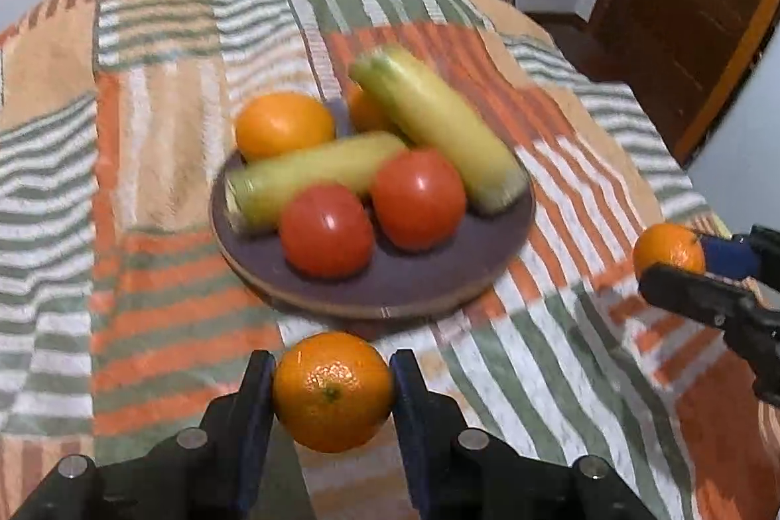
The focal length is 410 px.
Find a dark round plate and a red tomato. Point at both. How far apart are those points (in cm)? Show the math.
Dark round plate: pixel (438, 281), depth ≈ 19.6 cm
Red tomato: pixel (416, 194), depth ≈ 18.9 cm
Offset across the image ≈ 4.3 cm
Depth offset = 19.6 - 18.9 = 0.7 cm
Straight-line distance = √(offset across the image² + depth offset²) = √(4.3² + 0.7²) = 4.4 cm
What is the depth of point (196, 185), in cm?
26.0
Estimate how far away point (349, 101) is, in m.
0.26
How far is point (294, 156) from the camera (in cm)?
21.4
